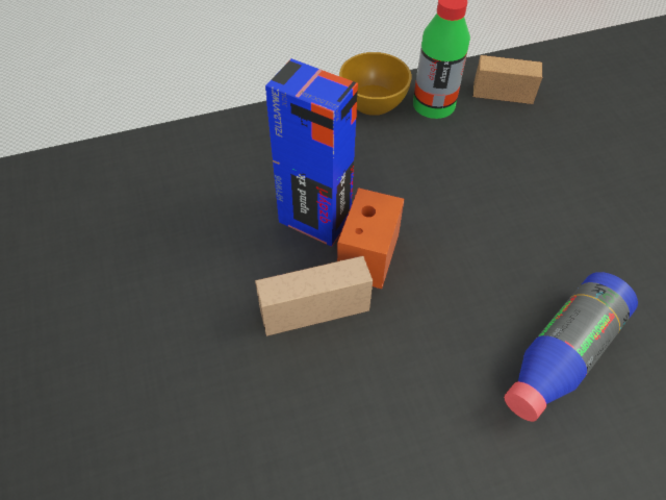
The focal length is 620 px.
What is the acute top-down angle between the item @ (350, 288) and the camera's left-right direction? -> 16°
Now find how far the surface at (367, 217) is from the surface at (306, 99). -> 146 millimetres
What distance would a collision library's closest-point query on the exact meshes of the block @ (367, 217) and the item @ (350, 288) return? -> 4 millimetres
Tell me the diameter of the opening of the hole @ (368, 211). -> 14 millimetres
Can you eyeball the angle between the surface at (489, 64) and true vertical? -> 90°
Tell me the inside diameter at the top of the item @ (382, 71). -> 77 millimetres
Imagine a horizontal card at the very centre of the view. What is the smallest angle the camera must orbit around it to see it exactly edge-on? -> 55°
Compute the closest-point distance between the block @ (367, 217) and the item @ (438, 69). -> 178 millimetres
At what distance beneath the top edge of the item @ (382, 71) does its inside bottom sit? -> 36 millimetres
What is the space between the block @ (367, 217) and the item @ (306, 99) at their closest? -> 7 millimetres
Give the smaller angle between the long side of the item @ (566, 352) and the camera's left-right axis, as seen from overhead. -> 47°
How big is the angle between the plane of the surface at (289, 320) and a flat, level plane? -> 90°
